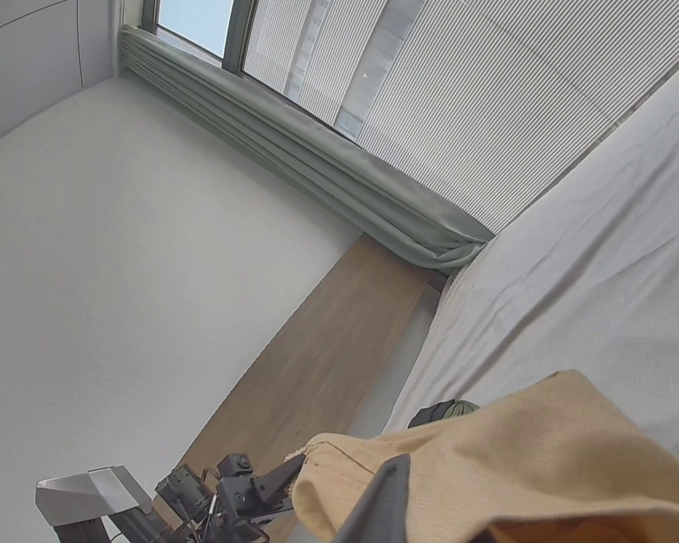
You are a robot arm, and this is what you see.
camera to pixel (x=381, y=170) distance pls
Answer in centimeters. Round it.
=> 133 centimeters
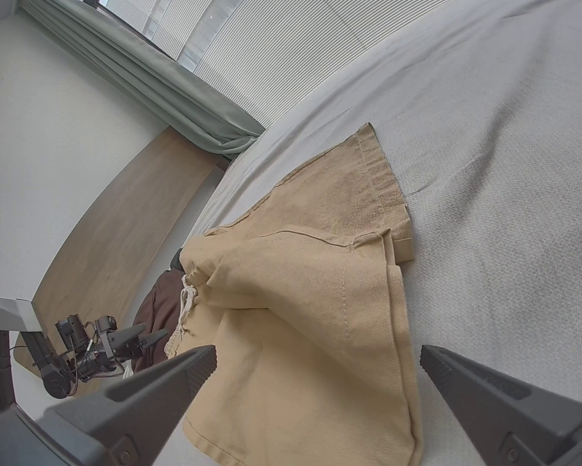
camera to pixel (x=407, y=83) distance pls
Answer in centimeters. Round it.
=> 27 centimeters
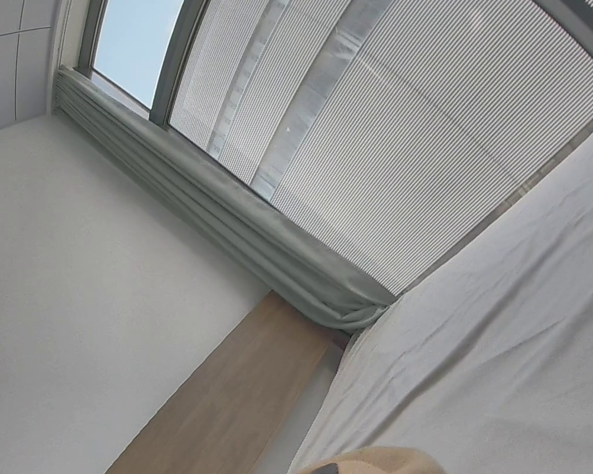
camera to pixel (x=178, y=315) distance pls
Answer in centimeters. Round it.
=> 127 centimeters
